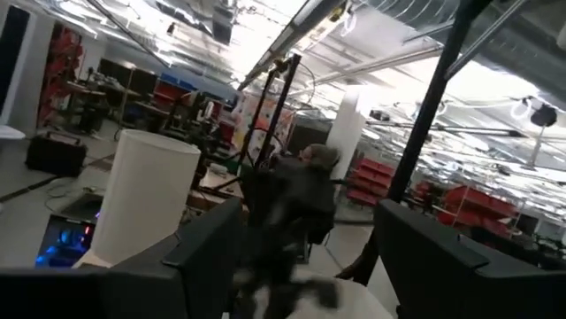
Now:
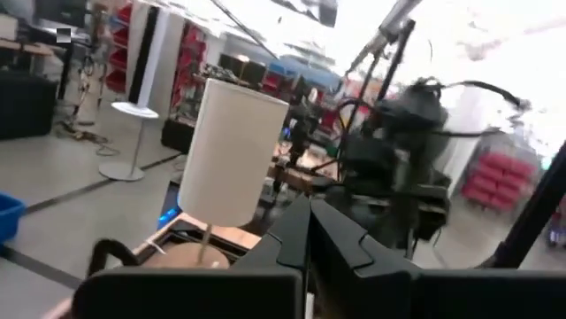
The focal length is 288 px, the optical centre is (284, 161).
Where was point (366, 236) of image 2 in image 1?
on the gripper
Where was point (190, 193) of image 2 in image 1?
[106, 241]
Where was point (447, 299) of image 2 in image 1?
on the gripper
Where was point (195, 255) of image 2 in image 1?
hidden
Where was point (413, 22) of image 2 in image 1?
[299, 57]
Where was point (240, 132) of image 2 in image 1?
[156, 182]
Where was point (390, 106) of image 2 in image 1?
[279, 162]
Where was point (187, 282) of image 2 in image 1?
on the gripper
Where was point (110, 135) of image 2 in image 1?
out of view
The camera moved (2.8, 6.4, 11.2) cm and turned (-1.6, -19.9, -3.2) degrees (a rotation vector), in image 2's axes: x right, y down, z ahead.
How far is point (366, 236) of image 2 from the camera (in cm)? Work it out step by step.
Match in image 1: it moves with the camera, so can't triangulate
Depth by eye ≈ 7.2 cm
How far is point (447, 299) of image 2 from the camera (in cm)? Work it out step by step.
Match in image 1: it moves with the camera, so can't triangulate
Depth by eye ≈ 3.5 cm
